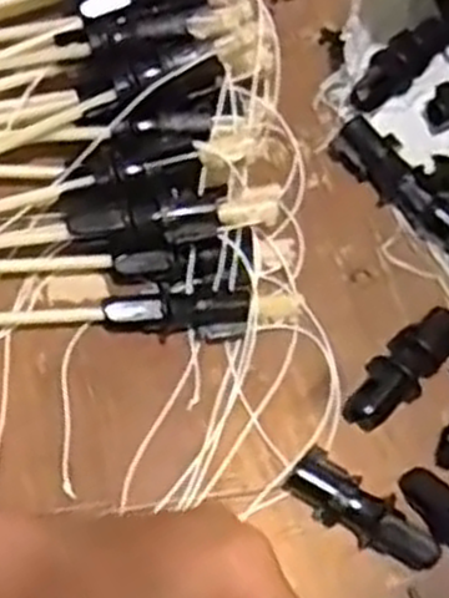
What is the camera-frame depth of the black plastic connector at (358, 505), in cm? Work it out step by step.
Edge pixels: (293, 466), (438, 560)
True size across the line of sight ≈ 7.3 cm
Apparent size = √((438 − 293)² + (560 − 466)²) = 173 px
Focal length ≈ 960 px
Distance from the camera = focal length × true size / apparent size = 960 × 7.3 / 173 = 40.5 cm
